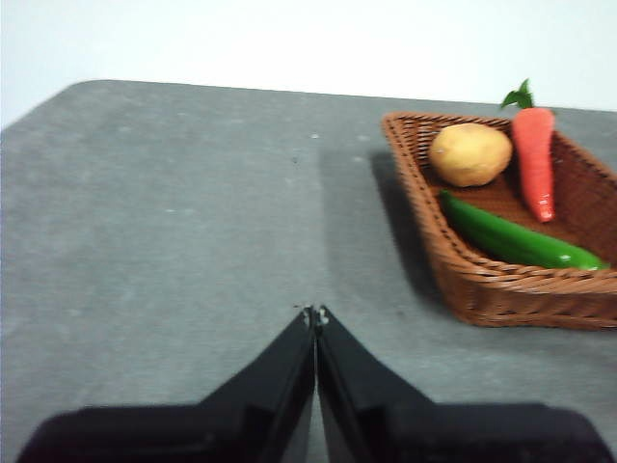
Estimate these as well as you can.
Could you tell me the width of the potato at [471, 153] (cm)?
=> ~8.2 cm
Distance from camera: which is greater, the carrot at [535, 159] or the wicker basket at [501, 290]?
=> The carrot
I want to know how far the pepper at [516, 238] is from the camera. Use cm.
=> ~32.5 cm
